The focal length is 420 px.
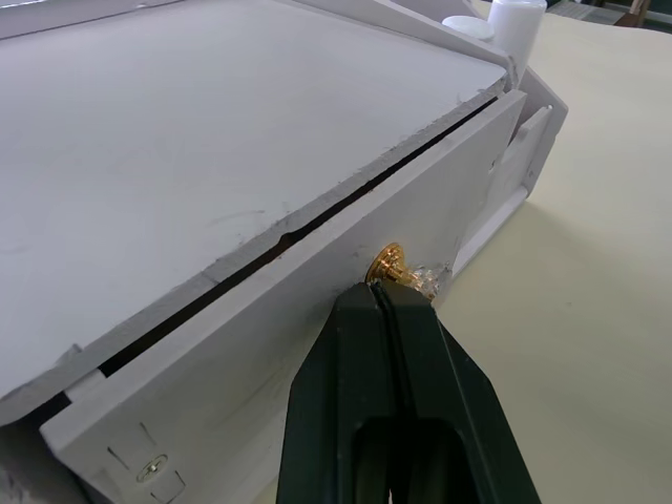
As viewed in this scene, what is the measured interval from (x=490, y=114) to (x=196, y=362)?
10.2 centimetres

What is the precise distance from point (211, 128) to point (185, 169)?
0.060 ft

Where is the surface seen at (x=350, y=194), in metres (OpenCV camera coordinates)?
(0.003, -0.011, 0.083)

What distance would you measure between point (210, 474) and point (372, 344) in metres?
0.048

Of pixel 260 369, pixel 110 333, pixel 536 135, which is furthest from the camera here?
pixel 536 135

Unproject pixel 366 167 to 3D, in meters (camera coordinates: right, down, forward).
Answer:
(0.007, -0.017, 0.086)

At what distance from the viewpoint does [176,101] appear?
0.107 meters

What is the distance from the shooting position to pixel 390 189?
88mm

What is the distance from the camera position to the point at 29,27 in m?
0.142

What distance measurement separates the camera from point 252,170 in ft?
0.276

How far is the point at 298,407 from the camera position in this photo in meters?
0.064

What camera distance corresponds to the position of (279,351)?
0.084 m

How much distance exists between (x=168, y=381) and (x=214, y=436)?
2.6 centimetres

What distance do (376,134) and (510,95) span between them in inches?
2.44

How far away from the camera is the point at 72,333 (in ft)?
0.200

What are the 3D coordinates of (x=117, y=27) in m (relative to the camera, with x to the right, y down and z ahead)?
(-0.078, -0.081, 0.149)

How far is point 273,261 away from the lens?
74mm

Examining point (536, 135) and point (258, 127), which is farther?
point (536, 135)

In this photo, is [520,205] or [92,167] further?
[520,205]

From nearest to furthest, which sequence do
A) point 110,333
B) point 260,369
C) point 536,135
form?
point 110,333 < point 260,369 < point 536,135

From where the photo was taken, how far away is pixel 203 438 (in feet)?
0.253

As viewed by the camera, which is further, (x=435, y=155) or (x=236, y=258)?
(x=435, y=155)
